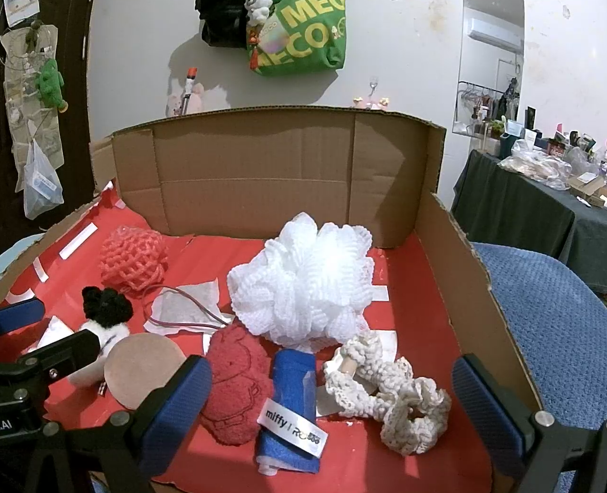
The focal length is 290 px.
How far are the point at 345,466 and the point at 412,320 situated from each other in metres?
0.116

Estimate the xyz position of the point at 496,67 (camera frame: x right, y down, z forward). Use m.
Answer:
(2.468, -2.506, 2.701)

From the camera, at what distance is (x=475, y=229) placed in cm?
94.4

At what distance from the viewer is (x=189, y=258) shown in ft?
0.921

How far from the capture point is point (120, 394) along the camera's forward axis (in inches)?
4.94

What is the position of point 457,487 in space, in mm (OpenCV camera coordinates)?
(70, 112, 86)

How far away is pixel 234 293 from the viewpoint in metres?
0.180

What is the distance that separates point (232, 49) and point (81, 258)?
1.068 meters

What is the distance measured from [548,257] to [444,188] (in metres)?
0.902

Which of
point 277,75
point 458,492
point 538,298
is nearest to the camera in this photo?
point 458,492

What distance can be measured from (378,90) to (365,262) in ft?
3.377

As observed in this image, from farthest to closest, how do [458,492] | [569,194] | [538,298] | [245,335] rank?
[569,194] → [538,298] → [245,335] → [458,492]

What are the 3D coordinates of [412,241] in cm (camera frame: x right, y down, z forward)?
(10.5, -0.6, 26.8)

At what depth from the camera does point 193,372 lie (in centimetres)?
9.0

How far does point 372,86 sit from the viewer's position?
964 millimetres

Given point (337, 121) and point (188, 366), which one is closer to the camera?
point (188, 366)

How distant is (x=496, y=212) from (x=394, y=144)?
0.770 m

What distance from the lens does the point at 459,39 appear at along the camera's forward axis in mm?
796

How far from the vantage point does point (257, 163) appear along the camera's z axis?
275 mm

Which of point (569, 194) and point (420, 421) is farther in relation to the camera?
point (569, 194)

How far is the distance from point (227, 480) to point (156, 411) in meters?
0.074

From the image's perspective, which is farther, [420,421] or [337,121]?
[337,121]

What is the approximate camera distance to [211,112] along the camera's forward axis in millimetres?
254
